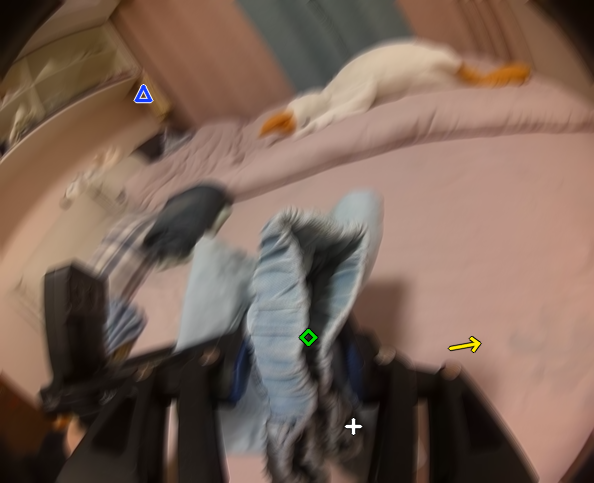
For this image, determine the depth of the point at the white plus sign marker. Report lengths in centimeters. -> 8.3
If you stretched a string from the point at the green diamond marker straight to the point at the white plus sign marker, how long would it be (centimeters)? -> 5.2
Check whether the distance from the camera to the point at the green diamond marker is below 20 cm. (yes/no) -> yes
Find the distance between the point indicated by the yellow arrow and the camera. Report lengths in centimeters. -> 12.7
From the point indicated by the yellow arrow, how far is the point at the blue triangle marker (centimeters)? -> 195.7
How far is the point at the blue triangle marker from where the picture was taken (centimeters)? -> 105.3
